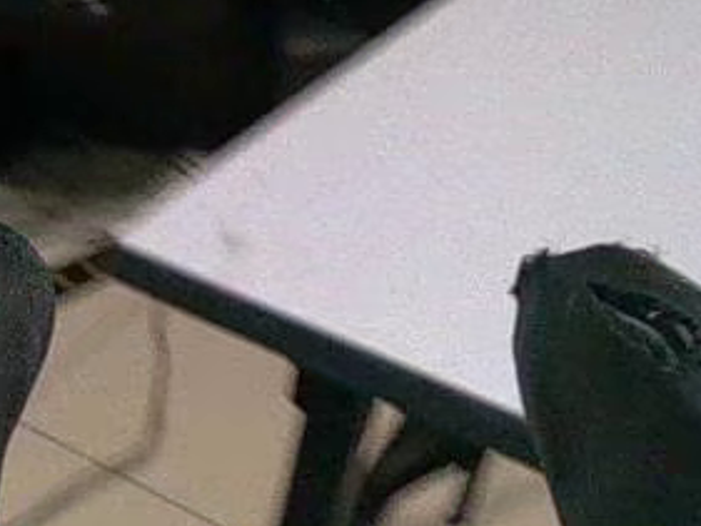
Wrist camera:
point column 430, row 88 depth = 50cm
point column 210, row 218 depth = 38cm
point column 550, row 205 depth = 42cm
